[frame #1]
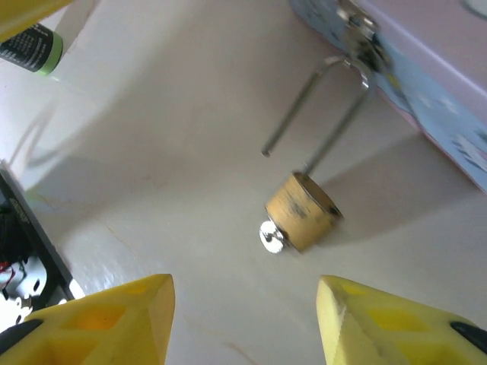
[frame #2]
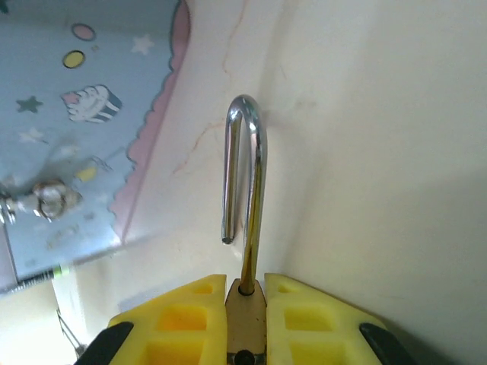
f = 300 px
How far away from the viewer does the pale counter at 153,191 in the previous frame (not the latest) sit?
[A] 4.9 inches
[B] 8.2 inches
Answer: B
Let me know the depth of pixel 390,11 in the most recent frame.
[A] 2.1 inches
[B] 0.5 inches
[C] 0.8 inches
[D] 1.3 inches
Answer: A
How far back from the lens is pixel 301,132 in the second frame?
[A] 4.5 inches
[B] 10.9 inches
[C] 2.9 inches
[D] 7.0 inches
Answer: C
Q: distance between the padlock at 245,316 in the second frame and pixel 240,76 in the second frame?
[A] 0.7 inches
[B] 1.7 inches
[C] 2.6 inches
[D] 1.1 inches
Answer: C
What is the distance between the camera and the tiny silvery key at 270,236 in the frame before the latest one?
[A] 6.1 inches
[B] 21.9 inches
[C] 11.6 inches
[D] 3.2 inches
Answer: A
